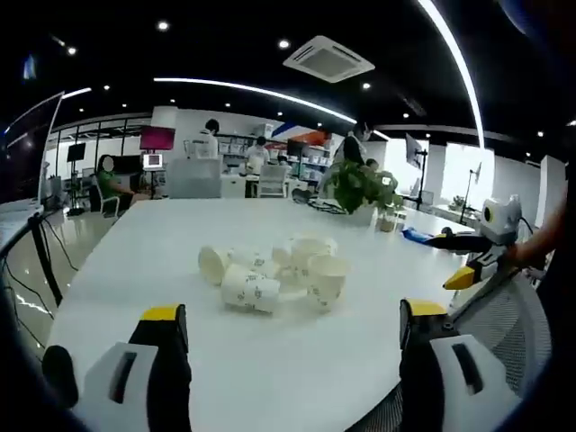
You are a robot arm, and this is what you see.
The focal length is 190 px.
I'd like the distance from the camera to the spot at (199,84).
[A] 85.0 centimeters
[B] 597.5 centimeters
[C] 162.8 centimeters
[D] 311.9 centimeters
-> D
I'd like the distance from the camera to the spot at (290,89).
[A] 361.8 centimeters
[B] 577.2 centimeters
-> A
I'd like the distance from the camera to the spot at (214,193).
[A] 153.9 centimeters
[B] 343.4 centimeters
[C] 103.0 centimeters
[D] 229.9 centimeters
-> A
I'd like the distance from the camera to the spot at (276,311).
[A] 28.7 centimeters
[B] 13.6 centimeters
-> A
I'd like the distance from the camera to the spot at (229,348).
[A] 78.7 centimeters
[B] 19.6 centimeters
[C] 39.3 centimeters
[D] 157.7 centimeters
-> B
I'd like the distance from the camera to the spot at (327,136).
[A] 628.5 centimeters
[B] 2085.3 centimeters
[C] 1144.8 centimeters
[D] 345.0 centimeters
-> A
